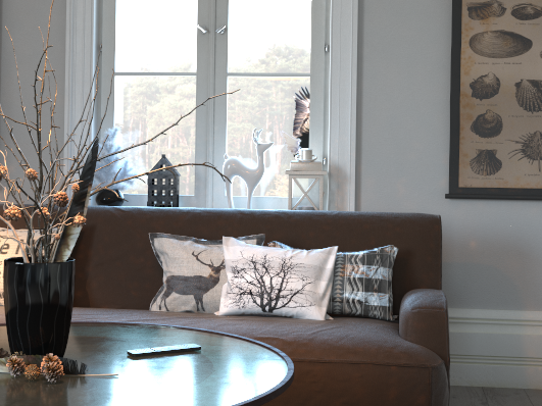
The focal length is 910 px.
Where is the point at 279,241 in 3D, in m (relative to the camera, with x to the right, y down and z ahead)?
(0.03, 0.16, 3.75)

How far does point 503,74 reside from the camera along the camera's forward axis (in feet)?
13.6

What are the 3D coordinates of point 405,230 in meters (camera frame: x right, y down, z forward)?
(0.55, 0.11, 3.69)

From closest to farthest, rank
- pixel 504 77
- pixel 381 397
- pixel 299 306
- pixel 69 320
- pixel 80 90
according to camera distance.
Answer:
pixel 69 320 → pixel 381 397 → pixel 299 306 → pixel 504 77 → pixel 80 90

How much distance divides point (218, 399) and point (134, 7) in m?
2.88

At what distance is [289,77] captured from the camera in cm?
439

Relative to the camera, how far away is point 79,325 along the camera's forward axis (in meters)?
2.93

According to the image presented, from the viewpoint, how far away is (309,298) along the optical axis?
340 cm

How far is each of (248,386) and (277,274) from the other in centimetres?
129

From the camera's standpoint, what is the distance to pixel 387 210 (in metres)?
4.30

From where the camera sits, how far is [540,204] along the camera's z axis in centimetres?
420

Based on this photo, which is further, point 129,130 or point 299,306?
point 129,130

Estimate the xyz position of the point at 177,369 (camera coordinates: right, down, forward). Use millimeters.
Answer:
(-238, 423, 2325)

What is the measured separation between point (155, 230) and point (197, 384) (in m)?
1.71

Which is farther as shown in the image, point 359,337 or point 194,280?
point 194,280

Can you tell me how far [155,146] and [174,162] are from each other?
0.40 feet

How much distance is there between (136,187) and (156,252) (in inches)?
36.4

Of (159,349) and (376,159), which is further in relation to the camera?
(376,159)

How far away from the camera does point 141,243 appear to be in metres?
3.82

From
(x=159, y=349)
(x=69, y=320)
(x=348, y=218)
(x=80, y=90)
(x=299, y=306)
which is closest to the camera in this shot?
(x=69, y=320)

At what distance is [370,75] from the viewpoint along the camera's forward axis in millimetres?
4287

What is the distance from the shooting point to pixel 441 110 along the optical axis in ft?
13.9

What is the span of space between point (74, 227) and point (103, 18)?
2419mm
